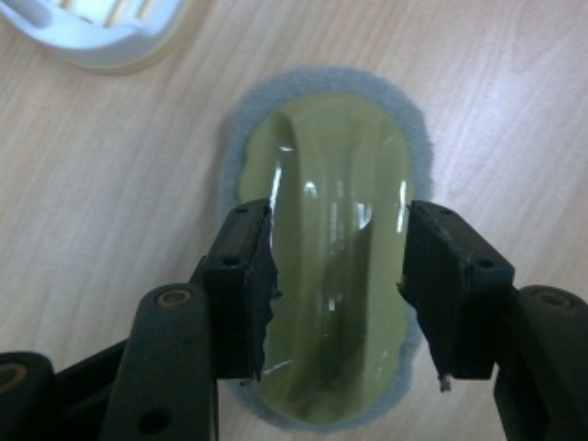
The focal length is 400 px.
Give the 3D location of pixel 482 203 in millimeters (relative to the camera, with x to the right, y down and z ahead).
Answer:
(80, -7, 167)

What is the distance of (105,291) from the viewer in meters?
0.171

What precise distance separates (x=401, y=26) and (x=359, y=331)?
125 mm

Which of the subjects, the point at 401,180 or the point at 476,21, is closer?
the point at 401,180

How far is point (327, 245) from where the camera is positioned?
0.418 feet

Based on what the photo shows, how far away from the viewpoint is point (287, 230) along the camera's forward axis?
0.391ft

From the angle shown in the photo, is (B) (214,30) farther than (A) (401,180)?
Yes

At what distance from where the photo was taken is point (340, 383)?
0.128m

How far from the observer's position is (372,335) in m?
0.129

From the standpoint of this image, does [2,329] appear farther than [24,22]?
Yes

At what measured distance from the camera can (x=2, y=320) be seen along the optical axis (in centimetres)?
17.1

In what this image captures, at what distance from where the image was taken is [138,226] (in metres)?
0.170

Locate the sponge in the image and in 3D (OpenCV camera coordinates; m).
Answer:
(331, 248), at (0.012, 0.009, 0.127)

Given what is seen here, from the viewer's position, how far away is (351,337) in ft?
0.420

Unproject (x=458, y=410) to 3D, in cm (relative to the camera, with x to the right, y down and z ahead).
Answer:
(7.1, 8.3, 17.0)

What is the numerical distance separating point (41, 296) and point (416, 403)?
167mm

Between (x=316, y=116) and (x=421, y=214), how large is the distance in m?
0.052

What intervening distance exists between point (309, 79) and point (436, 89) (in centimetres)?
5.6
